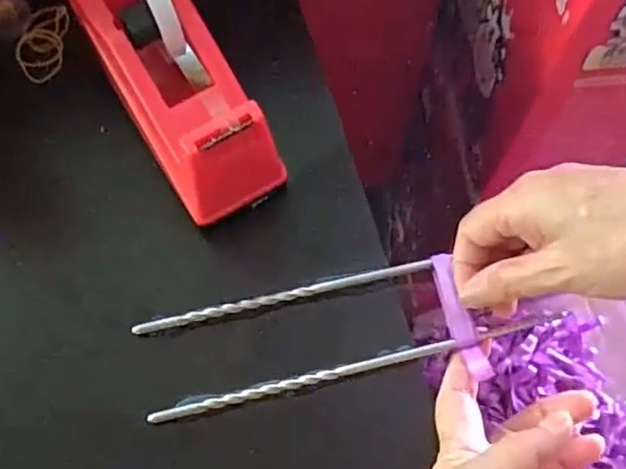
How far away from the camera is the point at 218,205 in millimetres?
331

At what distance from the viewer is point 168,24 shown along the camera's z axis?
0.326m

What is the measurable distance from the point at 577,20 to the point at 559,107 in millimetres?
63

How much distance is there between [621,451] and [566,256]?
566 mm

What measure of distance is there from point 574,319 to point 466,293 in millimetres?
551

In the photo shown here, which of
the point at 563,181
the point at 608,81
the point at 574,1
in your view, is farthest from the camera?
the point at 608,81

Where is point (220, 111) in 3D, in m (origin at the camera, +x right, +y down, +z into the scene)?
(-0.047, -0.061, 0.305)

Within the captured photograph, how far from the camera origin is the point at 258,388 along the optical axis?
0.305 meters

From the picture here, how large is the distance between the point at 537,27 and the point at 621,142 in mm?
116

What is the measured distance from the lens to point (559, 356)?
0.756 m

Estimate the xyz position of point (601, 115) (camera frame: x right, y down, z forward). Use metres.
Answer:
(0.193, -0.078, 0.432)

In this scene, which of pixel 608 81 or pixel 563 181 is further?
pixel 608 81

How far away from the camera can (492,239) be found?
30.3 centimetres

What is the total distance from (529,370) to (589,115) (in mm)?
398

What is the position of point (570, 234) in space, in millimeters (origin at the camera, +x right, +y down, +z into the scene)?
(107, 1, 261)

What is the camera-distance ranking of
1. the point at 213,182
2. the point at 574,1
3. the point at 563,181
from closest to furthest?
1. the point at 563,181
2. the point at 213,182
3. the point at 574,1

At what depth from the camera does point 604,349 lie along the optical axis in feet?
2.589

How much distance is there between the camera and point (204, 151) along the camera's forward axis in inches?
11.76

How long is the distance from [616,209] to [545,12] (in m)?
0.196

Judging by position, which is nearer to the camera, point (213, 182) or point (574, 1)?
point (213, 182)

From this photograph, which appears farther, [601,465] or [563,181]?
[601,465]

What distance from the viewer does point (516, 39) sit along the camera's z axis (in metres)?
0.443

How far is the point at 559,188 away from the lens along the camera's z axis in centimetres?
27.4
